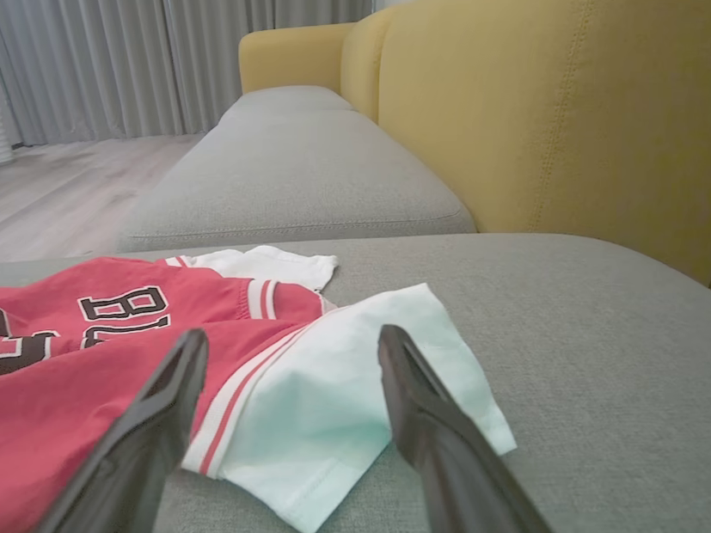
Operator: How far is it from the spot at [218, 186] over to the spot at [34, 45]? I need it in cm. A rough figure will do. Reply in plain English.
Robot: Straight-line distance, the spot at [218, 186] to the spot at [34, 45]: 365 centimeters.
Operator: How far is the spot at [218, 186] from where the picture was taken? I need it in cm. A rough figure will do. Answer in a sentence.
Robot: The spot at [218, 186] is at a depth of 69 centimeters.
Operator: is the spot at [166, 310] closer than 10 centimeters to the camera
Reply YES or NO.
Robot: NO
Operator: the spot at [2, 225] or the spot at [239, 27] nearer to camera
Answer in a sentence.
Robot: Between the spot at [2, 225] and the spot at [239, 27], the one closer to the camera is the spot at [2, 225].
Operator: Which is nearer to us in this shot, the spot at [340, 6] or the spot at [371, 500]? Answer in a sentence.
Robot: Between the spot at [340, 6] and the spot at [371, 500], the one more in the foreground is the spot at [371, 500].
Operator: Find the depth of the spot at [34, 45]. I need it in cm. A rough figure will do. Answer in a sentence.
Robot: The depth of the spot at [34, 45] is 305 centimeters.
